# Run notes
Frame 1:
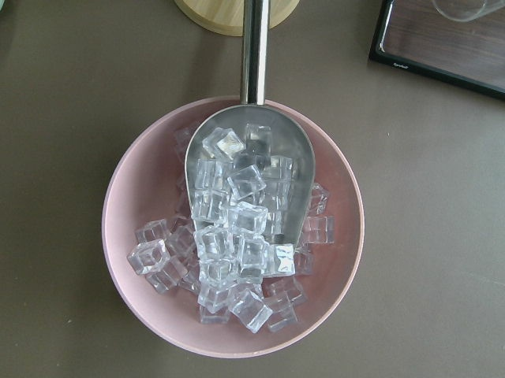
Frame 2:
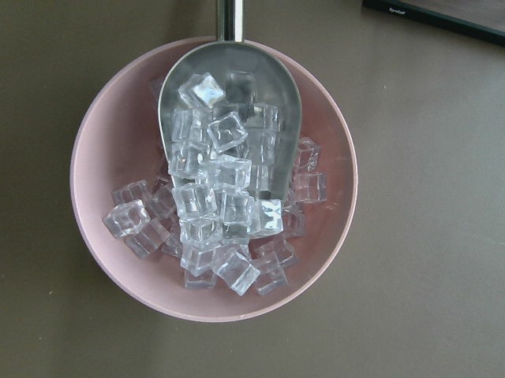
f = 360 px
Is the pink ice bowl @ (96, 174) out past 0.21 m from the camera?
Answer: yes
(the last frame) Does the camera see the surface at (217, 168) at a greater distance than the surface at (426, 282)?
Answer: no
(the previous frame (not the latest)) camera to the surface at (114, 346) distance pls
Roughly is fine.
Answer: ~0.36 m
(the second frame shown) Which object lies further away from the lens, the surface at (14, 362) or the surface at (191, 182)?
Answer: the surface at (14, 362)
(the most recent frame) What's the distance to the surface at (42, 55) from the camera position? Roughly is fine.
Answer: ~0.34 m
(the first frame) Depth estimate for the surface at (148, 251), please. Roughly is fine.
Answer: ~0.30 m
